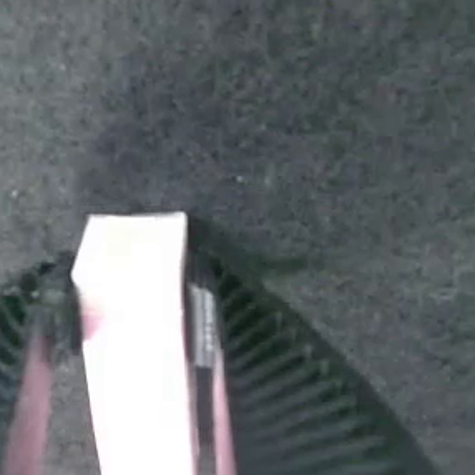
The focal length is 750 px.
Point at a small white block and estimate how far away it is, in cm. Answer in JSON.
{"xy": [132, 406], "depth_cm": 13.3}
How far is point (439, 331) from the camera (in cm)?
12.9
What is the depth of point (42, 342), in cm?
11.1
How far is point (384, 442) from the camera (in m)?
0.090
